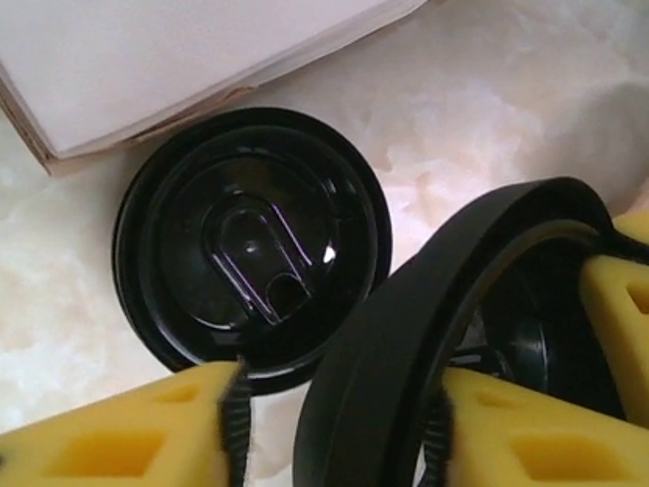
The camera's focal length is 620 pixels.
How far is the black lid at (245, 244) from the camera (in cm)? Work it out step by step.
Actual size ≈ 8.7 cm
Edges: (160, 359), (333, 129)
Size in the image = √((333 − 160)² + (359 − 129)²) = 288 px
Distance = focal length × actual size / size in the image = 620 × 8.7 / 288 = 18.7 cm
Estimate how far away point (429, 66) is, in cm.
26.0
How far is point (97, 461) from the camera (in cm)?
7.4
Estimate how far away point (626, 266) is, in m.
0.106
